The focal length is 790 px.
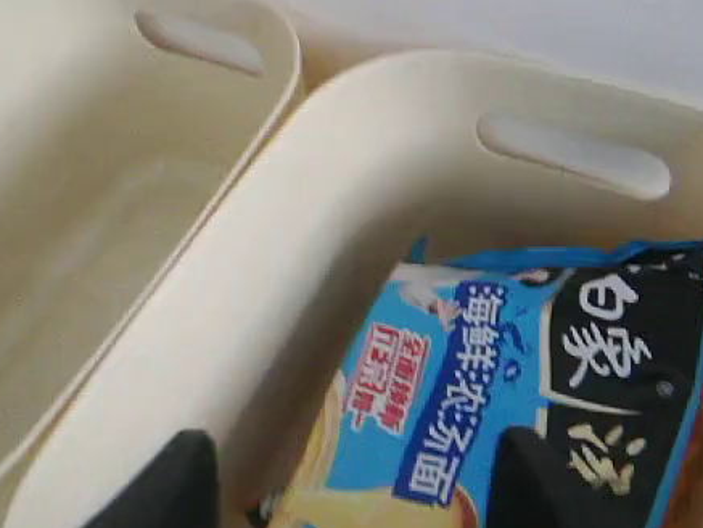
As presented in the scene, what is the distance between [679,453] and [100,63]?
32.6 cm

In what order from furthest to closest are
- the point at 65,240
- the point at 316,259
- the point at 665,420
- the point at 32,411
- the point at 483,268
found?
the point at 65,240 → the point at 32,411 → the point at 316,259 → the point at 483,268 → the point at 665,420

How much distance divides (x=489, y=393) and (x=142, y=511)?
0.619 feet

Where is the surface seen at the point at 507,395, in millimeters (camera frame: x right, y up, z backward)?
(51, -43, -261)

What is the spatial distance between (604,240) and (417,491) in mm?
136

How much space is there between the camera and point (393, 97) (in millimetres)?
306

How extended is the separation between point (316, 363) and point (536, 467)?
0.26m

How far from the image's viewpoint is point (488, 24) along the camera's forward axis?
27.7 centimetres

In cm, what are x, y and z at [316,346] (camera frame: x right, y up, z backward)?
(-1.6, -3.7, -35.1)

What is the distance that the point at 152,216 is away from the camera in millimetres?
456

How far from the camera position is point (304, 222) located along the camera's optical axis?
1.025ft

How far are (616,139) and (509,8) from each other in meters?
0.06

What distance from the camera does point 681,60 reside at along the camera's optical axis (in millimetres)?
245

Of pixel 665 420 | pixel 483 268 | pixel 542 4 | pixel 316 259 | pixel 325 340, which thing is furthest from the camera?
pixel 325 340

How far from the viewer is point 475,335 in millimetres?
277

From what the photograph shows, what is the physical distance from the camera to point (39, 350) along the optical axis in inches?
16.57

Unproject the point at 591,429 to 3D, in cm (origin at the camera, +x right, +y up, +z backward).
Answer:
(7.2, -5.0, -23.9)

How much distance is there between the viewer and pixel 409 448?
26.4cm

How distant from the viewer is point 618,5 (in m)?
0.24

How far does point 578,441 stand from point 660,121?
110mm

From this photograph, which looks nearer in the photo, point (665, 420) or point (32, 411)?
point (665, 420)

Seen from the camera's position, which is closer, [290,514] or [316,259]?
[290,514]

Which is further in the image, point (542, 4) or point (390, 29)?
point (390, 29)
